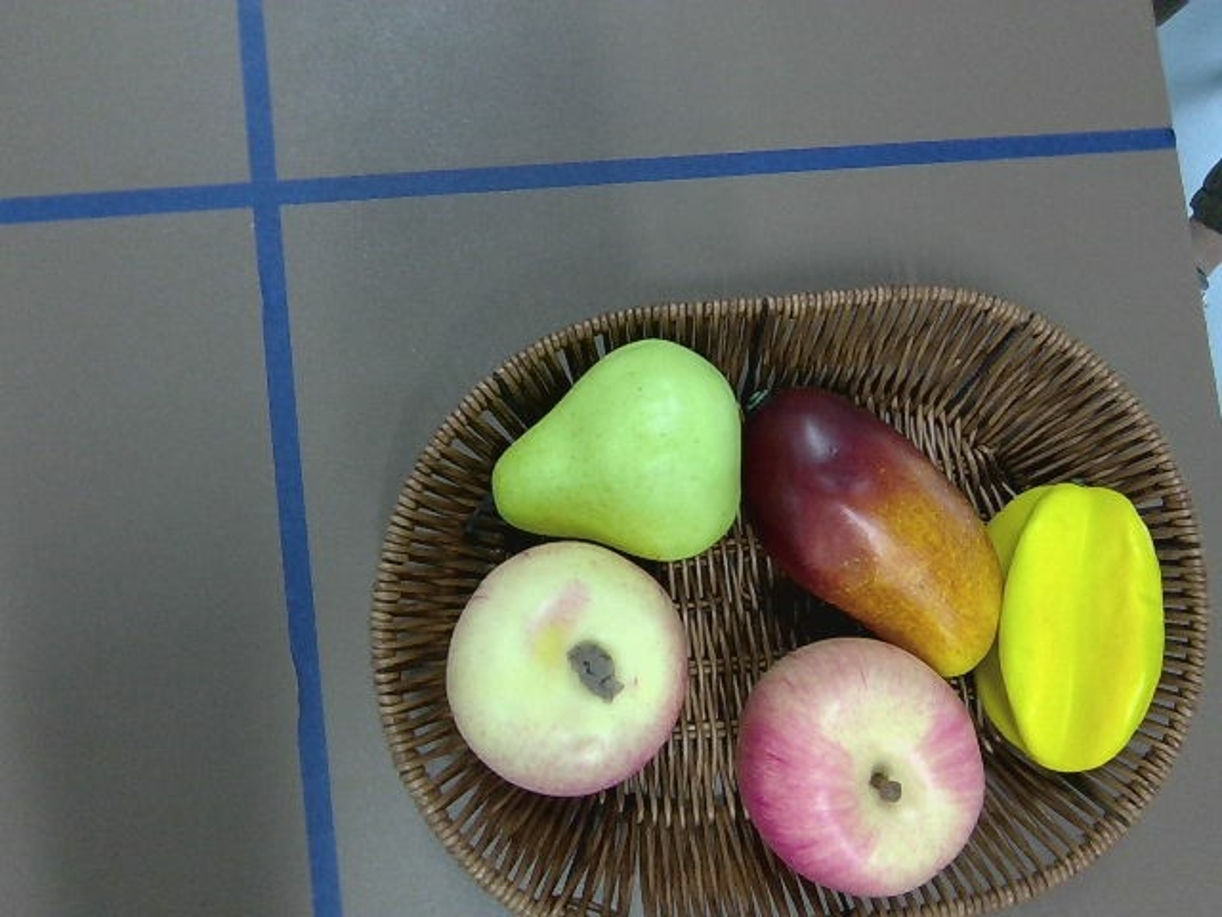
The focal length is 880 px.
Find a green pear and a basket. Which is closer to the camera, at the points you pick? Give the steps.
Green pear: pixel (631, 467), depth ≈ 28.3 cm
Basket: pixel (999, 396), depth ≈ 35.1 cm
Depths: 28.3 < 35.1
Closer: green pear
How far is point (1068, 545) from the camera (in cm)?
30.4
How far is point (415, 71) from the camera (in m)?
0.358
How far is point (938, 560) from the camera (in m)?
0.295
